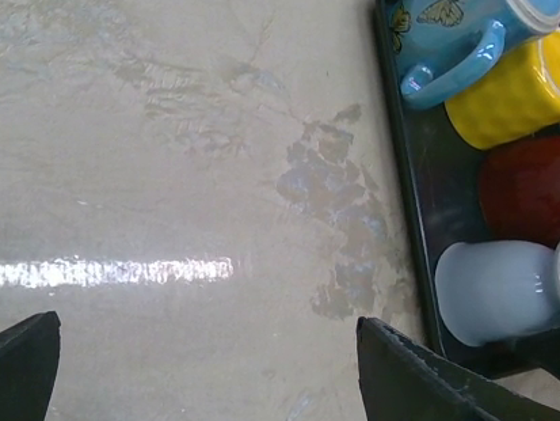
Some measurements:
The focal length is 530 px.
In this shot, which object is closer to the gripper's fingertips, the red glazed mug seen at (547, 189) or the deeper blue handle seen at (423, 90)? Format: JSON
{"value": "deeper blue handle"}
Considering the black plastic tray seen at (438, 166) and the white ceramic mug seen at (505, 288), which is closer to the gripper's fingertip position? Format: JSON
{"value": "white ceramic mug"}
